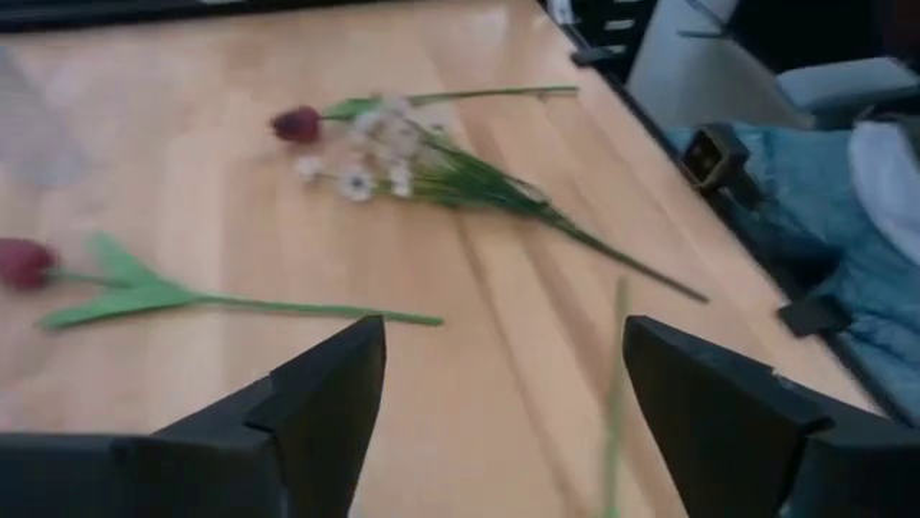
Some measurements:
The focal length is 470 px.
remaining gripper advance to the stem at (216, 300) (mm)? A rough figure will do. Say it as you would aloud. Two hundred twelve millimetres
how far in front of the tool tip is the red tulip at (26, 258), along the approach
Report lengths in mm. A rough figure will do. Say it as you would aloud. Two hundred thirteen millimetres
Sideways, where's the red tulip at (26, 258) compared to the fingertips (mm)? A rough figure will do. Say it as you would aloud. Left by three hundred twenty-three millimetres
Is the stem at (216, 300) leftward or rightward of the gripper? Left
